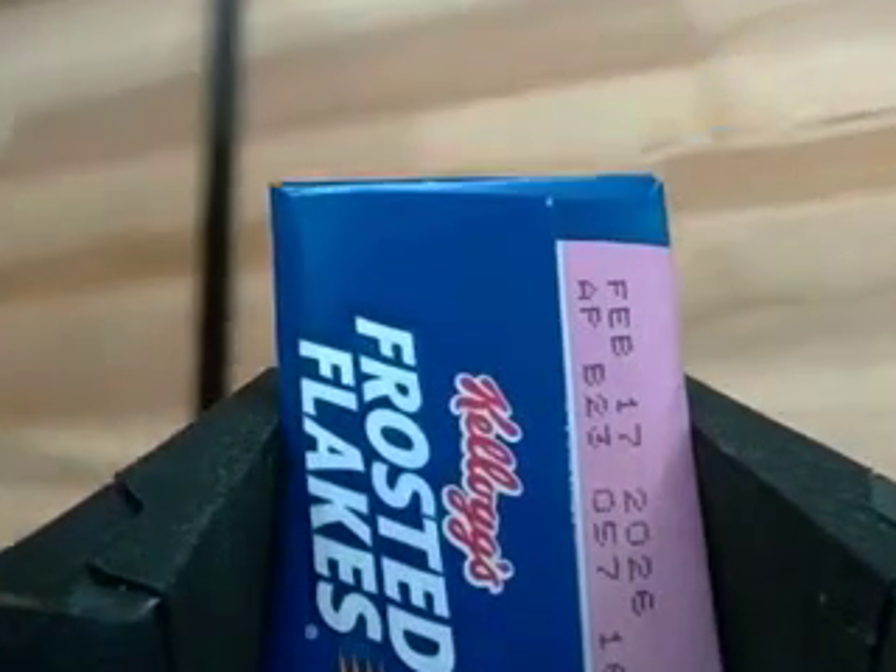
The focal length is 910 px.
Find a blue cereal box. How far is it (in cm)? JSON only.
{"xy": [494, 617], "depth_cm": 8.1}
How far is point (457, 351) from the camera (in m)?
0.086
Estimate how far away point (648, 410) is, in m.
0.085
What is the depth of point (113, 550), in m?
0.064
